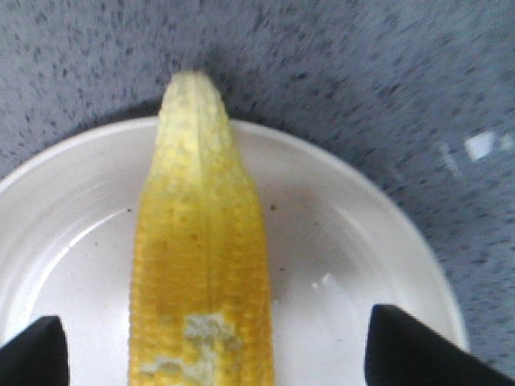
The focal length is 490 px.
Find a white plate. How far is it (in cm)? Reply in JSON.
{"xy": [42, 248], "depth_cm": 18.7}
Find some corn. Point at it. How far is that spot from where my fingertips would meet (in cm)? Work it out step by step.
Where the fingertips would meet: at (217, 340), depth ~ 12.0 cm
Corn: at (202, 366), depth ~ 14.8 cm
Forward = object depth - fingertip depth = 14.8 - 12.0 = 2.8 cm
Right of the fingertips ~ -0.5 cm
Down from the fingertips ~ 1.5 cm
Straight-line distance = sqrt(forward**2 + right**2 + down**2) = sqrt(2.8**2 + (-0.5)**2 + 1.5**2) = 3.2 cm
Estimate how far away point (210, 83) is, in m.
0.149
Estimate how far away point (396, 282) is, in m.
0.178
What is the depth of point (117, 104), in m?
0.189
